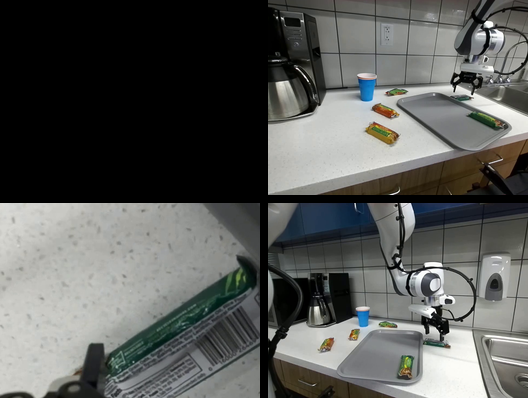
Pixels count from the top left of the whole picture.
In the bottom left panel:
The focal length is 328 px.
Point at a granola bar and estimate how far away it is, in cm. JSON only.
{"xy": [187, 343], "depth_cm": 18.1}
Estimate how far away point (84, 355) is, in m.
0.21
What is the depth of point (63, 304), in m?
0.19
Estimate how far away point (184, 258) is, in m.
0.18
